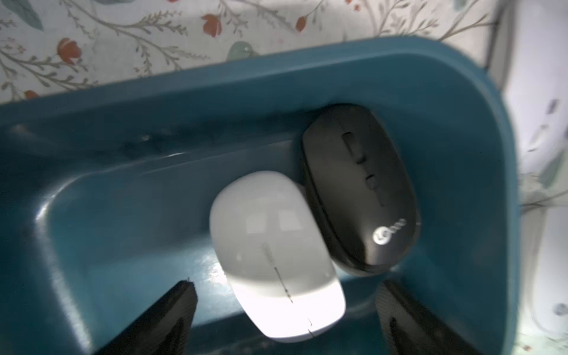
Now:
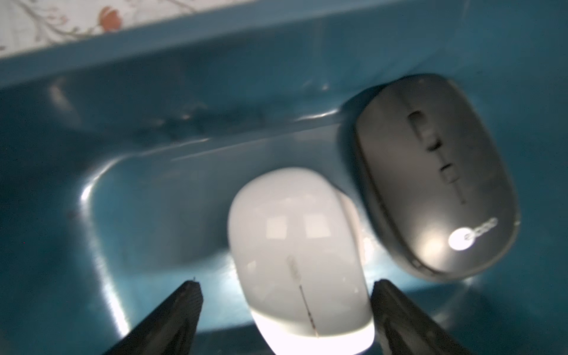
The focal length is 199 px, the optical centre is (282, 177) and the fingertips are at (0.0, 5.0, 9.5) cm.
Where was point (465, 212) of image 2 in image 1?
[384, 213]
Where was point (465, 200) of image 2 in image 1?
[383, 204]
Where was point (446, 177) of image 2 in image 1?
[370, 185]
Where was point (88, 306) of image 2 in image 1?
[45, 319]
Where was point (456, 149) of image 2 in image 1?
[376, 163]
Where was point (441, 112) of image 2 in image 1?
[365, 134]
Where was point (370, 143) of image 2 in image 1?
[314, 156]
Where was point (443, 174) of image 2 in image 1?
[367, 182]
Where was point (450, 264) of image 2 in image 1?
[375, 258]
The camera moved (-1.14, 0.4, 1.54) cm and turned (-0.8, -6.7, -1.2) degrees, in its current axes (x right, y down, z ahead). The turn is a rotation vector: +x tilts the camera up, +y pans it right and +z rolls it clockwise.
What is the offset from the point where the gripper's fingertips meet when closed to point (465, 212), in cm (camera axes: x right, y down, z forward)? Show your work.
Same point in image 1: (384, 213)
Lens distortion: small
Corrected for the turn = (384, 213) rotated by (0.8, 6.7, 1.2) degrees = (414, 215)
Shift in x = 414 - 465 = -51 px
Pixels from centre = 414 - 282 = 132 px
Depth = (focal length * move right - pixels from centre * move ahead) / shift = (199 * (-1.14) - 132 * 1.54) / (-51) = (-226.86 - 203.28) / (-51) = -430.14 / (-51) = 8.4 cm
Right of the camera = (x - centre x) * depth / focal length = (465 - 282) * 8.4 / 199 = 7.7 cm
Down from the camera = (y - centre y) * depth / focal length = (212 - 177) * 8.4 / 199 = 1.5 cm
From the fingertips = (right, down, depth) - fingertips = (7.7, 1.5, 8.4) - (0.0, 5.0, 9.5) = (7.7, -3.5, -1.1) cm
Between the fingers? no
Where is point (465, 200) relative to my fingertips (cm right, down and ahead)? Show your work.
Same point in image 1: (383, 204)
Lens distortion: small
Corrected for the turn = (383, 204) rotated by (0.8, 6.7, 1.2) degrees = (413, 205)
Shift in x = 413 - 465 = -52 px
Pixels from centre = 413 - 282 = 131 px
Depth = (focal length * move right - pixels from centre * move ahead) / shift = (199 * (-1.14) - 131 * 1.54) / (-52) = (-226.86 - 201.74) / (-52) = -428.6 / (-52) = 8.2 cm
Right of the camera = (x - centre x) * depth / focal length = (465 - 282) * 8.2 / 199 = 7.5 cm
Down from the camera = (y - centre y) * depth / focal length = (200 - 177) * 8.2 / 199 = 0.9 cm
From the fingertips = (right, down, depth) - fingertips = (7.5, 0.9, 8.2) - (0.0, 5.0, 9.5) = (7.5, -4.1, -1.3) cm
Between the fingers? no
